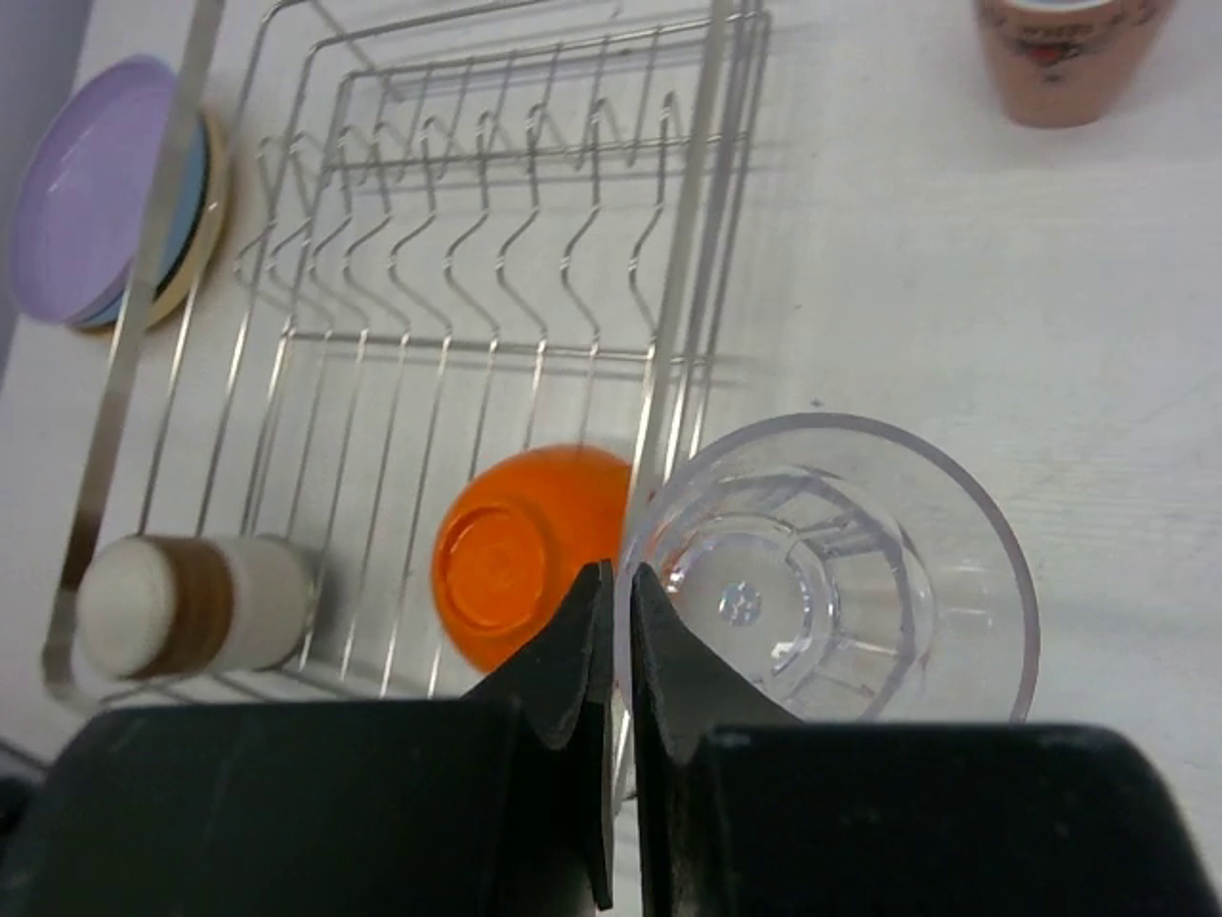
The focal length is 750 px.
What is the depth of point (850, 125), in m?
0.344
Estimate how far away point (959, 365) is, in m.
0.308
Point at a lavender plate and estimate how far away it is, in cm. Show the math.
Location: (73, 234)
Opposite edges: (52, 321), (115, 65)
Apparent size = √((115 - 52)² + (321 - 65)²) = 264 px
Actual size ≈ 19.0 cm
Distance from the camera = focal length · actual size / apparent size = 750 · 19.0 / 264 = 54.0 cm
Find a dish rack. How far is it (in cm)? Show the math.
Location: (482, 230)
Opposite edges: (125, 306), (705, 404)
Apparent size = √((705 - 125)² + (404 - 306)²) = 588 px
Actual size ≈ 30.3 cm
Distance from the camera = focal length · actual size / apparent size = 750 · 30.3 / 588 = 38.6 cm
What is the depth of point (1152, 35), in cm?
24.9
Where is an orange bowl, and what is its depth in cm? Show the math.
Location: (541, 514)
Opposite edges: (442, 618), (610, 454)
Apparent size = √((610 - 442)² + (618 - 454)²) = 235 px
Actual size ≈ 9.7 cm
Distance from the camera = focal length · actual size / apparent size = 750 · 9.7 / 235 = 31.0 cm
